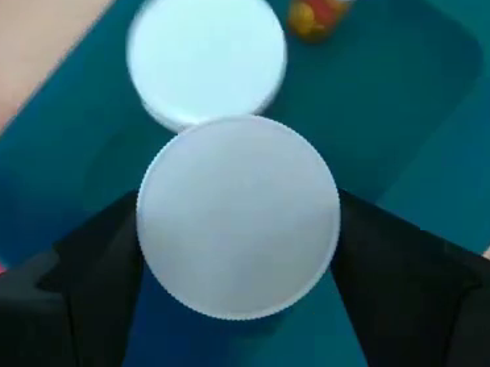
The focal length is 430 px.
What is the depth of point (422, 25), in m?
0.18
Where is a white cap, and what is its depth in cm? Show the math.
Pixel: (239, 211)
Opposite edges: (137, 217), (339, 217)
Span in the image = 339 - 137 = 202 px
True span ≈ 4.3 cm
Distance from the camera = focal length · true span / span in the image = 430 · 4.3 / 202 = 9.2 cm
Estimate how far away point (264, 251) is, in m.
0.09
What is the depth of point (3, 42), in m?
0.20
